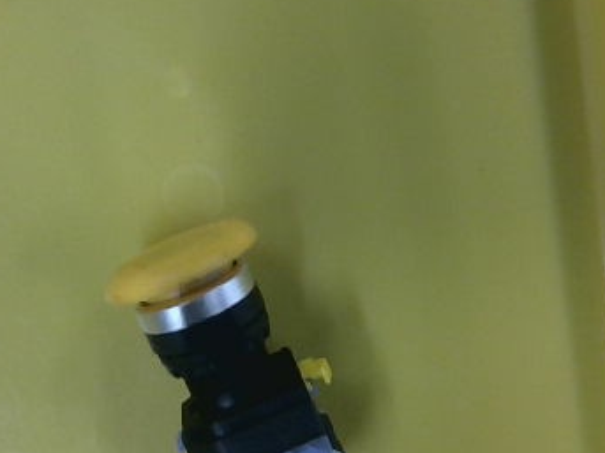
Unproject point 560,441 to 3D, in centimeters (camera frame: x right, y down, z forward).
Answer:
(7.1, 5.9, 23.1)

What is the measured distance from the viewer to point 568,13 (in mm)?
217

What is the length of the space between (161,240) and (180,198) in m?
0.012

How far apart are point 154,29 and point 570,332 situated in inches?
5.42

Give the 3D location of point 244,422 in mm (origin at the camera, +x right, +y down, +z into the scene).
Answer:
(-13, 45, 188)

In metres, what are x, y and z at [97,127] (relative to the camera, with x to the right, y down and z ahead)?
(-0.052, -0.025, 0.207)

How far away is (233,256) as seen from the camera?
184mm

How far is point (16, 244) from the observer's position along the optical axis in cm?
20.8

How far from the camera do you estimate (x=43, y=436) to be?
214 mm

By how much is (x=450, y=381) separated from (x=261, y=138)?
0.083 m

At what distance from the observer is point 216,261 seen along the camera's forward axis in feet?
0.598

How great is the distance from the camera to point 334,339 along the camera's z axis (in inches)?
8.68

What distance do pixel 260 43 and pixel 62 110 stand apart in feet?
0.175

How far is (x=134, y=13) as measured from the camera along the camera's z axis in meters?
0.205

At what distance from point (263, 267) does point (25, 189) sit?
64 mm

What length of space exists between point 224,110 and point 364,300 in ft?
0.205

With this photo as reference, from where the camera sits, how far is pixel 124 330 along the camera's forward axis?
0.701ft

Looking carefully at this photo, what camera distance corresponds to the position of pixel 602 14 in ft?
0.699
